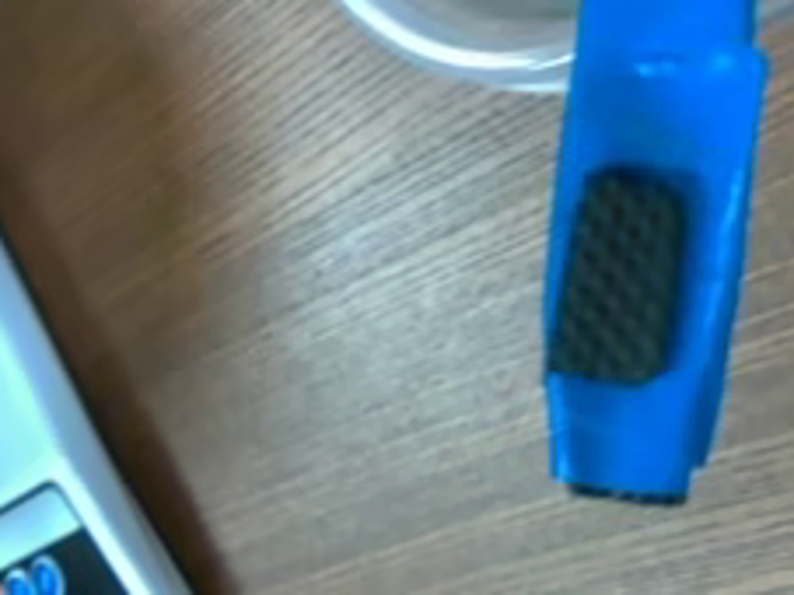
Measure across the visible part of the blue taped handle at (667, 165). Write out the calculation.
Real span: about 2.4 cm
Edges: (562, 153), (749, 176)
Span in pixels = sqrt((749 - 562)^2 + (176 - 153)^2) = 188 px
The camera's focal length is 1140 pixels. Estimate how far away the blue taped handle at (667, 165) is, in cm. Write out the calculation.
Depth = focal length * real span / span in pixels = 1140 * 2.4 / 188 = 14.6 cm
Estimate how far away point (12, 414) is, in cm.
30.3
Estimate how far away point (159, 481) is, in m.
0.319
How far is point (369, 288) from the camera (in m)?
0.272
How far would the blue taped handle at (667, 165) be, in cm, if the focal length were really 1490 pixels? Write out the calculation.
Depth = focal length * real span / span in pixels = 1490 * 2.4 / 188 = 19.0 cm
